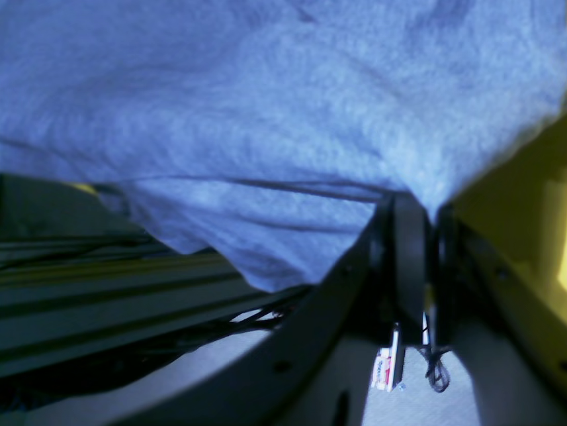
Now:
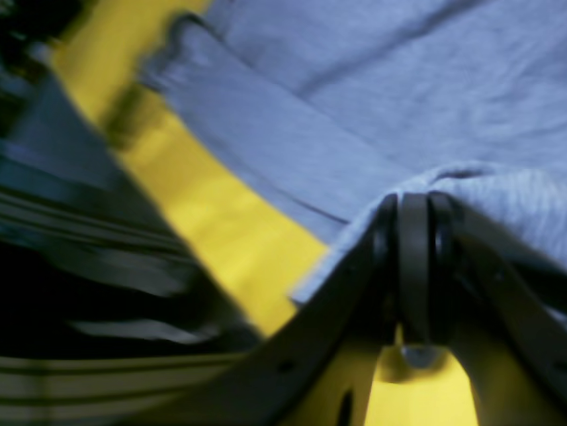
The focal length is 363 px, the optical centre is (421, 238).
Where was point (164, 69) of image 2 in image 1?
out of view
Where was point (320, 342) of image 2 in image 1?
on the gripper
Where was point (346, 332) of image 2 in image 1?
on the gripper
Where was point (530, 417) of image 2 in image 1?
on the gripper
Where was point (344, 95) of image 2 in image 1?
out of view
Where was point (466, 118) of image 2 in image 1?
out of view
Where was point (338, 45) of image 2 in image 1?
out of view
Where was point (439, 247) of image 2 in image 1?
on the gripper
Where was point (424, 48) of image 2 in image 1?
out of view
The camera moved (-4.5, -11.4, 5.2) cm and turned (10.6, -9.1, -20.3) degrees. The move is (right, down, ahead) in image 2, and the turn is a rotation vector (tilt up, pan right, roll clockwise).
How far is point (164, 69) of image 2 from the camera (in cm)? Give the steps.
Match in image 1: out of view, so can't triangulate
Depth ≈ 44.4 cm
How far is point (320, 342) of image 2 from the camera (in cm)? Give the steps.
Match in image 1: it moves with the camera, so can't triangulate
Depth ≈ 6.3 cm
